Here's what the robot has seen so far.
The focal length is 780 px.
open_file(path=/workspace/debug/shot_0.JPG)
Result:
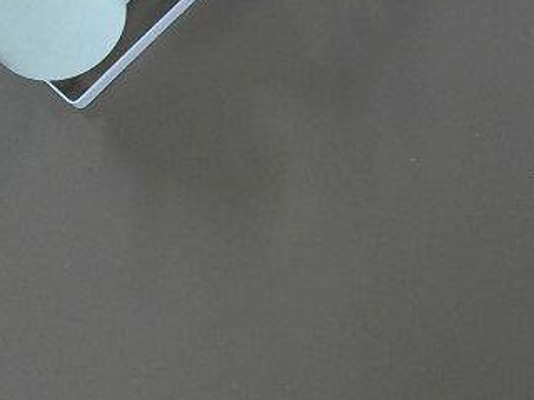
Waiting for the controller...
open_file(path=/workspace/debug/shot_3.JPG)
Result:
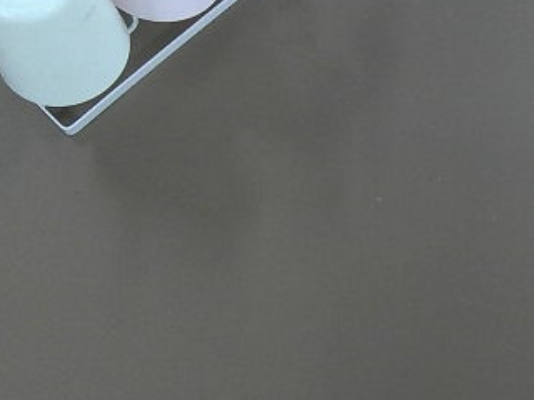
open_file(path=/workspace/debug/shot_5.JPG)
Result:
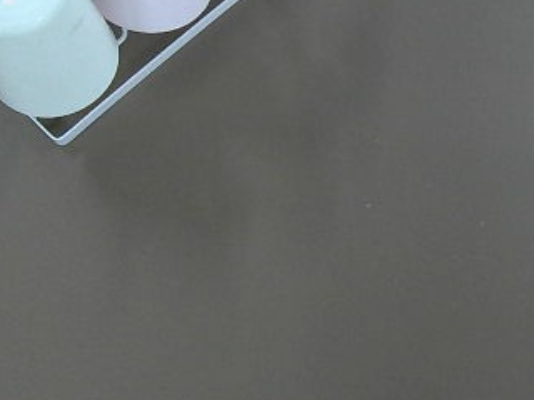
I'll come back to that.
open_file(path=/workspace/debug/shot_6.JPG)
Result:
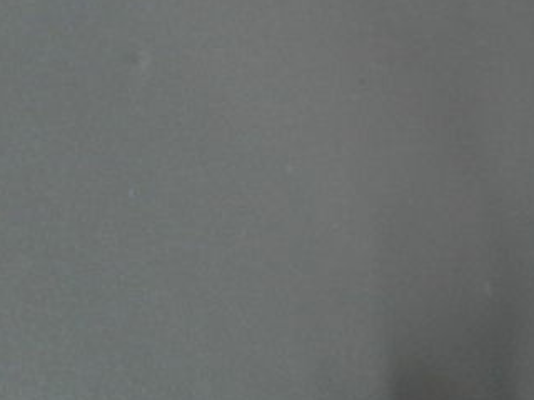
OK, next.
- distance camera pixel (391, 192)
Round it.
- 6 inches
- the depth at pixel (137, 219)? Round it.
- 7 inches
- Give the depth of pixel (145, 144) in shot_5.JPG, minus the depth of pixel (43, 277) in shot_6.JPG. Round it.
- 15 inches
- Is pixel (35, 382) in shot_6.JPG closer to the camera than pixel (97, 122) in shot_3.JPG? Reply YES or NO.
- YES
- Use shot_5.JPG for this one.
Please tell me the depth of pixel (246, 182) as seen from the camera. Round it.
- 22 inches
